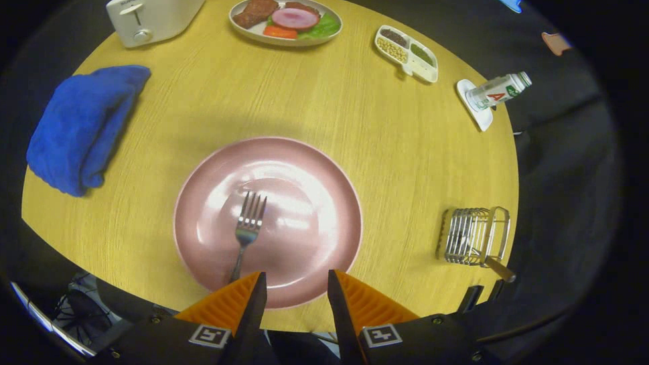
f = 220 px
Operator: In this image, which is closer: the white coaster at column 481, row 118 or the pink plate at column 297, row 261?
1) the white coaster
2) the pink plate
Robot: 2
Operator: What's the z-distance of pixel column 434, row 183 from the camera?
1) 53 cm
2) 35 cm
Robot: 2
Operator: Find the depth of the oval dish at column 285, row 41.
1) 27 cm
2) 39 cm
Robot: 1
